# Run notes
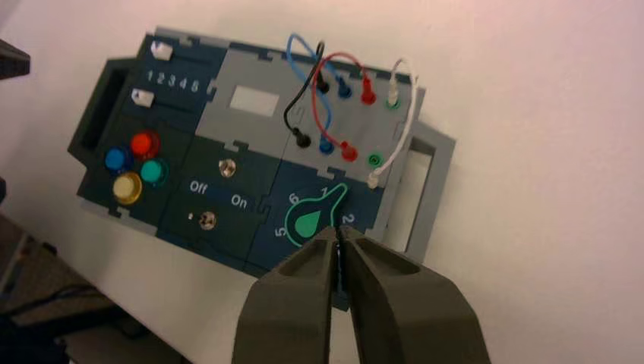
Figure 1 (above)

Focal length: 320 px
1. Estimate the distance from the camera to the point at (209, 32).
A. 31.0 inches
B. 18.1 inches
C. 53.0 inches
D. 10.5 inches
B. 18.1 inches
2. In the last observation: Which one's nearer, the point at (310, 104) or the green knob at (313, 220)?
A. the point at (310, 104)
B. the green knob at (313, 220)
B. the green knob at (313, 220)
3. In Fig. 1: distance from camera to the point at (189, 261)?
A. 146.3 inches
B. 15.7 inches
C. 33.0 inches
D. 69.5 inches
B. 15.7 inches
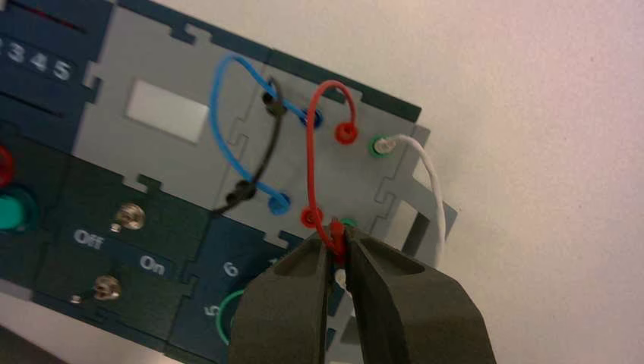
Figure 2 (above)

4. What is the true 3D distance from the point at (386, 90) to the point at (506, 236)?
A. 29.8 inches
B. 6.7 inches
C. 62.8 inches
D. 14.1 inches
B. 6.7 inches
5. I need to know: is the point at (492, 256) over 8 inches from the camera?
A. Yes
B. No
A. Yes
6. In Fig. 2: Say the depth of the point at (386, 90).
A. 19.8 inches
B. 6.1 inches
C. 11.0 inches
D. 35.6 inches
C. 11.0 inches
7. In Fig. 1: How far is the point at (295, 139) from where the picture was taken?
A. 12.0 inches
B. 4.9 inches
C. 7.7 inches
A. 12.0 inches
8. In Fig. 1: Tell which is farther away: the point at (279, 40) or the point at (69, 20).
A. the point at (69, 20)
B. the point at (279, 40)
A. the point at (69, 20)
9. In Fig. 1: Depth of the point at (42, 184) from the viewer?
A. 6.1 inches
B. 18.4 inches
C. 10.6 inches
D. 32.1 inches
B. 18.4 inches
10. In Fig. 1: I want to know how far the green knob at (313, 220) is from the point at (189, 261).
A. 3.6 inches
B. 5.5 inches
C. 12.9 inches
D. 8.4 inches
D. 8.4 inches
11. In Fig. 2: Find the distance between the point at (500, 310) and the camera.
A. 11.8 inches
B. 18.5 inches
A. 11.8 inches
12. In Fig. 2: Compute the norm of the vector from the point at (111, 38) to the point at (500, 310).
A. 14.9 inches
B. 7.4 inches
A. 14.9 inches
